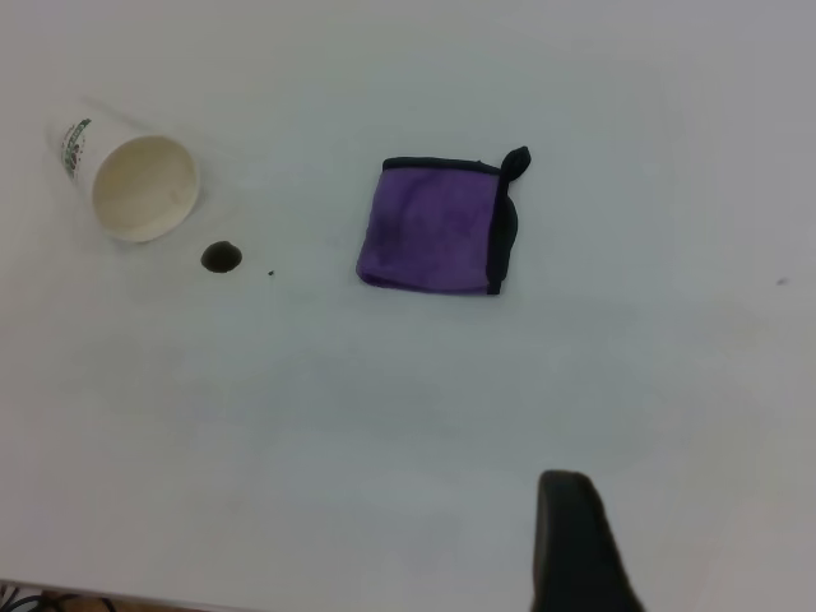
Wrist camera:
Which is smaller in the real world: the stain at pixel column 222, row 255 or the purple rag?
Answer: The stain
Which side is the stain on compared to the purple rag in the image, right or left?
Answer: Left
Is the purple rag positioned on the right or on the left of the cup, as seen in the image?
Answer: Right
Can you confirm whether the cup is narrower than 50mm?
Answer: No
